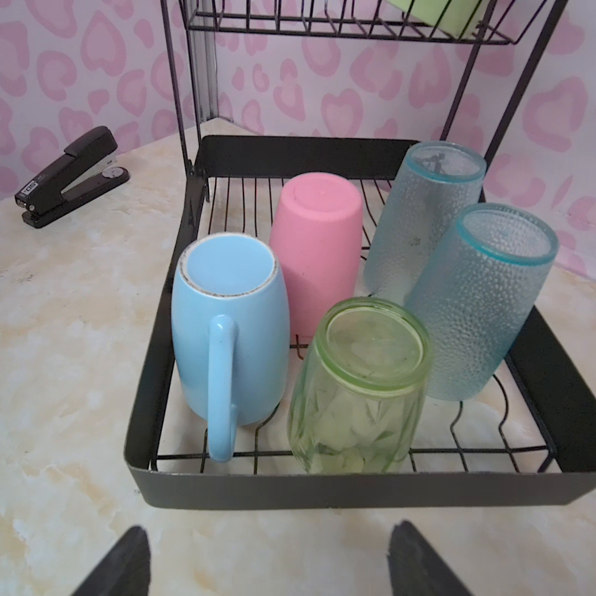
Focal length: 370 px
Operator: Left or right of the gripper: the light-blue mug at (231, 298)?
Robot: Left
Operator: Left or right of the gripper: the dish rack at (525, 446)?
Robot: Right
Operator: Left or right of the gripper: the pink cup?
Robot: Right
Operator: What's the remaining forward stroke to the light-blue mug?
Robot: 12.1 cm
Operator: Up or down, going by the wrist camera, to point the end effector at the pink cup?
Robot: Up
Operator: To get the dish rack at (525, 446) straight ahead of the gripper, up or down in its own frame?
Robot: Down
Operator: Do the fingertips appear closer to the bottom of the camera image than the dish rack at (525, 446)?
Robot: Yes
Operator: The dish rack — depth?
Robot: 26.7 cm
